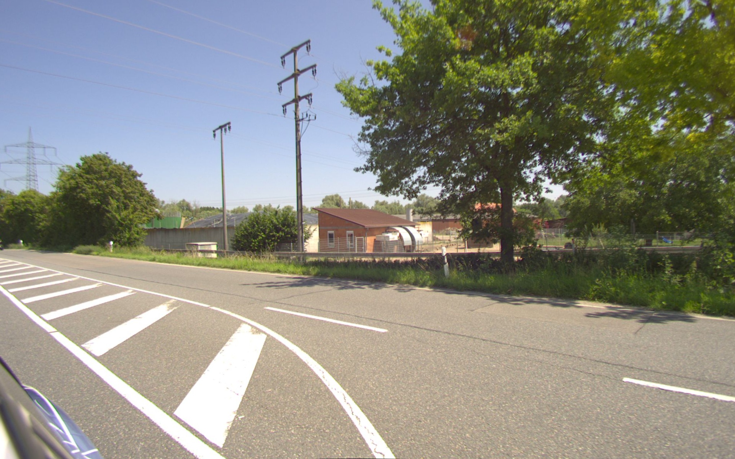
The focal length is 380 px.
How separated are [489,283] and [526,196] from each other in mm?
9759

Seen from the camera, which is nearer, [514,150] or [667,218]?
[514,150]

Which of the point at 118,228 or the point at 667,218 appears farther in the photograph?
the point at 118,228

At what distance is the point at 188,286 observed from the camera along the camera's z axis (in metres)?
11.5

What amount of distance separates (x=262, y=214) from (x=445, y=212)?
19553 mm

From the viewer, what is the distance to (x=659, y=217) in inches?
1175

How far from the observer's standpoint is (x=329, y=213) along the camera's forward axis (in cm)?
4184

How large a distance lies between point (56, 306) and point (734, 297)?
13.3m

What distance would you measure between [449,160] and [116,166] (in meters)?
34.8

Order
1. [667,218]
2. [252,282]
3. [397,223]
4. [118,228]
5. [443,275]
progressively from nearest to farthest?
[443,275]
[252,282]
[667,218]
[118,228]
[397,223]

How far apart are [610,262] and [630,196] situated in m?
28.2

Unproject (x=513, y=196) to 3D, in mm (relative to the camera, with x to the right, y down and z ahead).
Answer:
(6039, -1213, 15206)

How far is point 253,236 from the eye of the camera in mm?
31139

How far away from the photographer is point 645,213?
3173 cm

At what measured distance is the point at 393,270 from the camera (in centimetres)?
1253

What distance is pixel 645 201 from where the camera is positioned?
31606 mm

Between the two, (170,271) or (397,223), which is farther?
(397,223)

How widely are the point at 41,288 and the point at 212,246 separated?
97.4 ft

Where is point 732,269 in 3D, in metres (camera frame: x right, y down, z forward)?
(8.29, 0.89, 8.54)

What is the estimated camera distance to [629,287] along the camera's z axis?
7795 mm

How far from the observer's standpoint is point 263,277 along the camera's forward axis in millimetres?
13126

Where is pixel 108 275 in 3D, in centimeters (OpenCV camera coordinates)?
(-997, 184, 1506)

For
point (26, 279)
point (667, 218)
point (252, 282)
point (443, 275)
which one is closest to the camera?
point (443, 275)
